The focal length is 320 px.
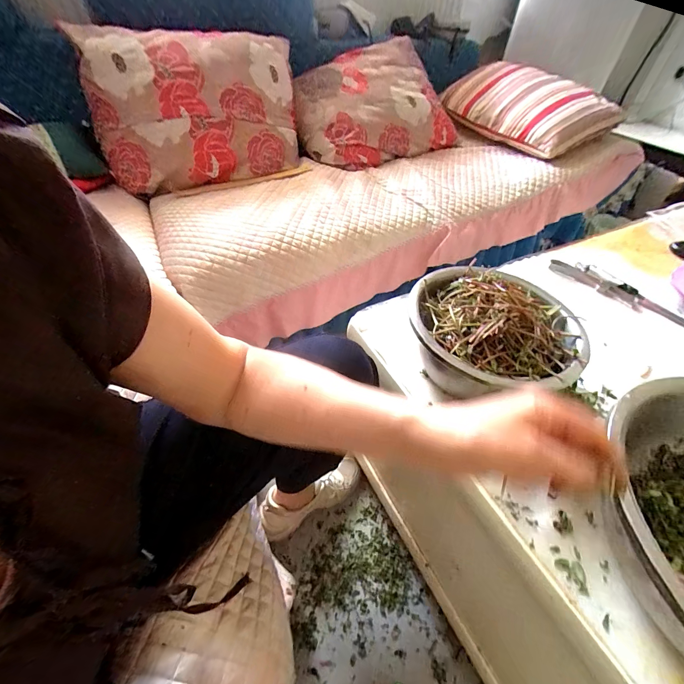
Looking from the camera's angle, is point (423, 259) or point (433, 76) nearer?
point (423, 259)

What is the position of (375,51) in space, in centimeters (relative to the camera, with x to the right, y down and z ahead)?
(12.8, -109.5, 123.8)

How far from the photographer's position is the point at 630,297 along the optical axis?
2.153ft

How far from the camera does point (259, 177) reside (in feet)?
3.59

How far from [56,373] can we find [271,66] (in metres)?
1.30

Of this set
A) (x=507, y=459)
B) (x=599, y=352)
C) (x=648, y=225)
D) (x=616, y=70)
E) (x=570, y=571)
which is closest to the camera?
(x=507, y=459)

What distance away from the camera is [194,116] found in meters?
0.96

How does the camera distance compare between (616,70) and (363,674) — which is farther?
(616,70)

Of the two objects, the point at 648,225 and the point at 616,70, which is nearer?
the point at 648,225

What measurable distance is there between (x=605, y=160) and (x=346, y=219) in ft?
3.50

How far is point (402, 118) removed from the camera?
1.33 metres

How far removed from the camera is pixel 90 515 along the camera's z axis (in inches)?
8.40

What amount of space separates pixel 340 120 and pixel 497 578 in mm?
1409

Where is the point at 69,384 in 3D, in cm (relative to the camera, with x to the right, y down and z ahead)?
(-15.0, 2.4, 18.2)

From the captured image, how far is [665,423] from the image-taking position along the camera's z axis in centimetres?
38.4

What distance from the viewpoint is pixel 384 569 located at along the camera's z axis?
0.69 m

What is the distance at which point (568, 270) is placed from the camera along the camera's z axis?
0.72 meters

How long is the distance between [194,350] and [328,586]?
0.65 meters

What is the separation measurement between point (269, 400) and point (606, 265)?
813mm

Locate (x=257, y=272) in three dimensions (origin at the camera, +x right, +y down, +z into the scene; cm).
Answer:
(-21.0, -17.3, 81.7)

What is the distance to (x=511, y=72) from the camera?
1354mm

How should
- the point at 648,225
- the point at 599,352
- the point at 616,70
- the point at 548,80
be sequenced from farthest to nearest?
the point at 616,70
the point at 548,80
the point at 648,225
the point at 599,352

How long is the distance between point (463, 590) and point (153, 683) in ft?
2.08
